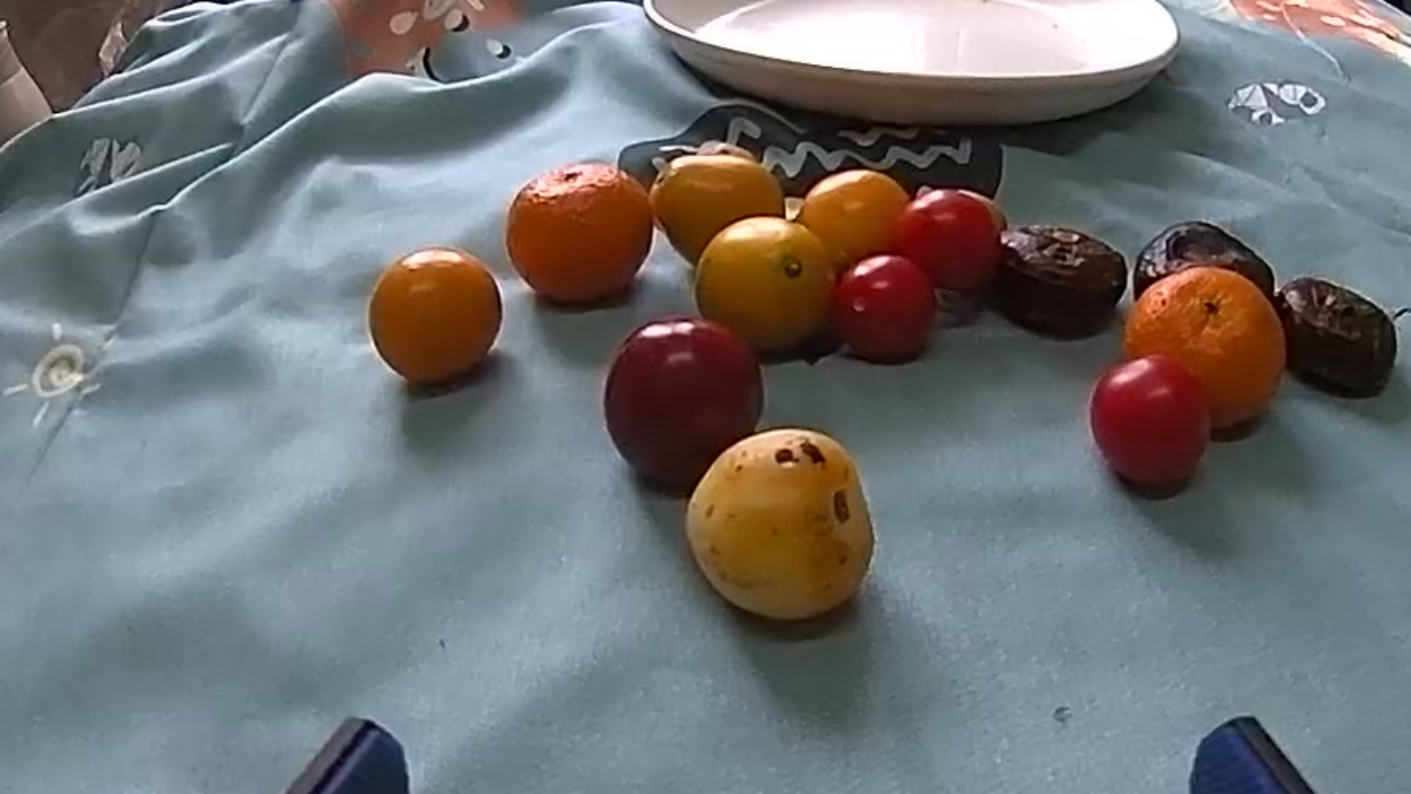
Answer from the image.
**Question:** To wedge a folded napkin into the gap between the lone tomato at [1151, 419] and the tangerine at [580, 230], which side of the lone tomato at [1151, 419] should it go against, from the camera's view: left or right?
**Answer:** left

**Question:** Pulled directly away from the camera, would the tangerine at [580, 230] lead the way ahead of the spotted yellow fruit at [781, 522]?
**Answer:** yes

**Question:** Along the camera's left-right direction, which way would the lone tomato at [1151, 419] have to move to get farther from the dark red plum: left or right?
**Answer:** right

